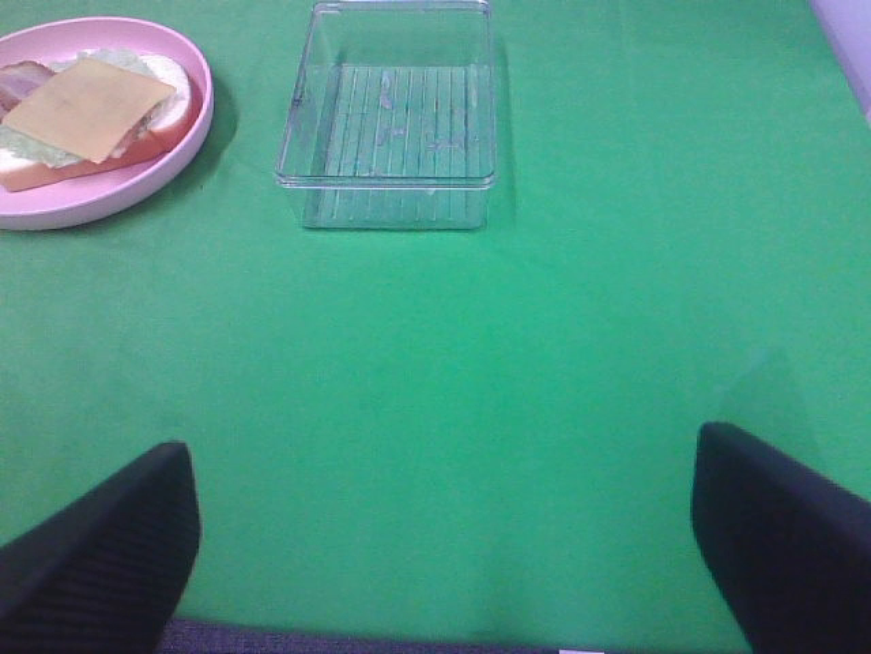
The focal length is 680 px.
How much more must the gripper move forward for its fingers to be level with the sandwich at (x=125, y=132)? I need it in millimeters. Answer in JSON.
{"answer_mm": 372}
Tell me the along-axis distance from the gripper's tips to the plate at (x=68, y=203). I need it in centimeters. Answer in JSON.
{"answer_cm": 34.9}
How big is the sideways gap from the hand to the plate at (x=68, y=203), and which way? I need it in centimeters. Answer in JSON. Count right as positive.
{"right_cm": -23.4}
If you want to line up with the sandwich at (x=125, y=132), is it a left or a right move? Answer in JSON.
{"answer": "left"}
